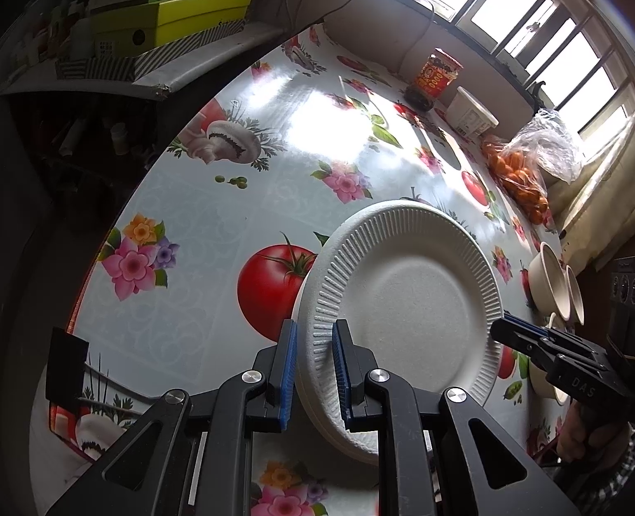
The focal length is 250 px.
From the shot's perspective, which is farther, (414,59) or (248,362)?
(414,59)

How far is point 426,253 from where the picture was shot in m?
0.171

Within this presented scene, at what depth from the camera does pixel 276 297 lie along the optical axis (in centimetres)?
15.4

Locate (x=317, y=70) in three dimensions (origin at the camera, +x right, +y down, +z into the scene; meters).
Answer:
(0.003, -0.305, 0.328)

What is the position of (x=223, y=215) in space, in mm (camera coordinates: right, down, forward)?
(-64, -30, 164)

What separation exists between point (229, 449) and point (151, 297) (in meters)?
0.111

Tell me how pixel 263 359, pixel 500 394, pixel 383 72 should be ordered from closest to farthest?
pixel 263 359 → pixel 500 394 → pixel 383 72

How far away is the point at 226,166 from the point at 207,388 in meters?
0.159

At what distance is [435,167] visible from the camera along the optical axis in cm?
30.6

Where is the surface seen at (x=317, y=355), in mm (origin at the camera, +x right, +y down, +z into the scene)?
(0, 47, 116)

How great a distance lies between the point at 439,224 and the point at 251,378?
0.158 meters

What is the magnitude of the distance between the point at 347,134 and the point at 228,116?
131 mm

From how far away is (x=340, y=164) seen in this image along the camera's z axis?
0.753 ft

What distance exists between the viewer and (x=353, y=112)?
0.289 m

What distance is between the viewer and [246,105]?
8.60 inches

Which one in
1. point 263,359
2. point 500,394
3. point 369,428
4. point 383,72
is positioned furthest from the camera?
point 383,72

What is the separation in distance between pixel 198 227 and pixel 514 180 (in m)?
0.588

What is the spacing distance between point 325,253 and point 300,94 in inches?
9.58

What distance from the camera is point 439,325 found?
0.514 feet

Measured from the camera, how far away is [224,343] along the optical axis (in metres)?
0.130

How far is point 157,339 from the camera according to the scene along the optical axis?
116 millimetres

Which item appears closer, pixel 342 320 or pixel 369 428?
pixel 369 428

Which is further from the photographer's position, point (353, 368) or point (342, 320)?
point (342, 320)
